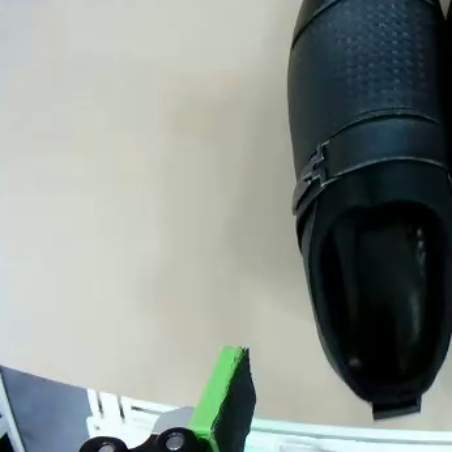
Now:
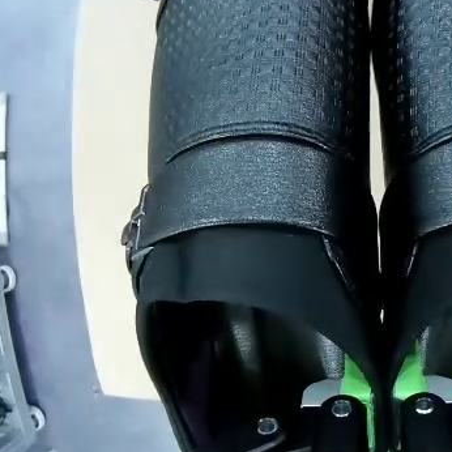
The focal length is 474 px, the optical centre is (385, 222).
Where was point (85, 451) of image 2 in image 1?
hidden
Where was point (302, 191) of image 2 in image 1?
moved
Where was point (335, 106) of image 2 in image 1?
moved
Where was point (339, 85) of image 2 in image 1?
moved
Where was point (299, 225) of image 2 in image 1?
moved
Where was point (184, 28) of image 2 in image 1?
moved
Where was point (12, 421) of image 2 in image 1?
out of view
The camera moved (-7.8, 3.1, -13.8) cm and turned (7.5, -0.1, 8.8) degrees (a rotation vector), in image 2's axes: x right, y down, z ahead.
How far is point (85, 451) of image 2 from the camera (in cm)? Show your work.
In image 1: hidden, so can't triangulate
Depth ≈ 131.4 cm
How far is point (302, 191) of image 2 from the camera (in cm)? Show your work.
In image 1: it moved, so can't triangulate
Depth ≈ 11.4 cm
